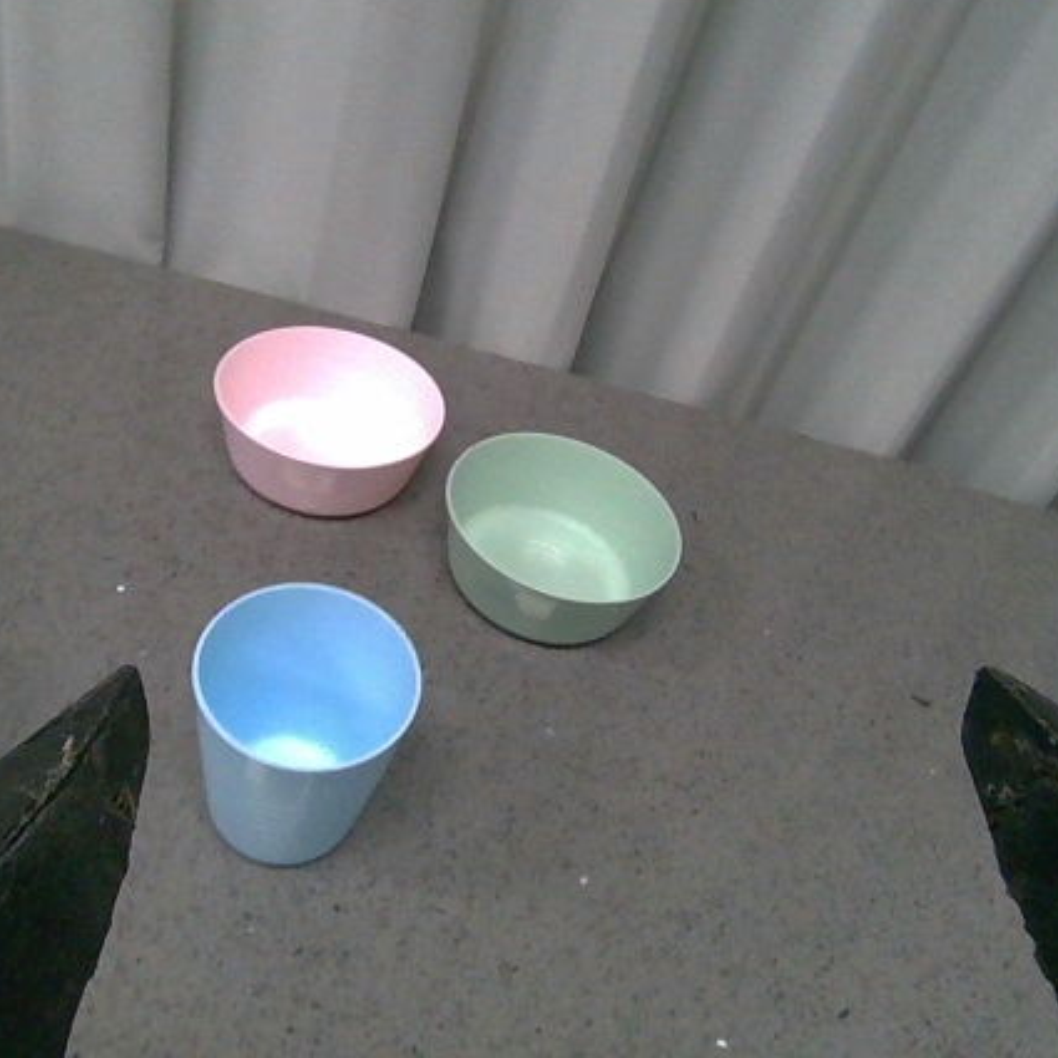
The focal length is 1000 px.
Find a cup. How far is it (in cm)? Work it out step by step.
Pixel: (302, 670)
Endpoints: (295, 583), (327, 850)
Apparent size = sqrt((327 - 295)^2 + (850 - 583)^2) = 269 px
Physical size: about 9.7 cm
Depth = focal length * physical size / apparent size = 1000 * 9.7 / 269 = 36.1 cm
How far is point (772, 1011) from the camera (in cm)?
36.5
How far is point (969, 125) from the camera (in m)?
0.59
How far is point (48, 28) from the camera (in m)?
0.56
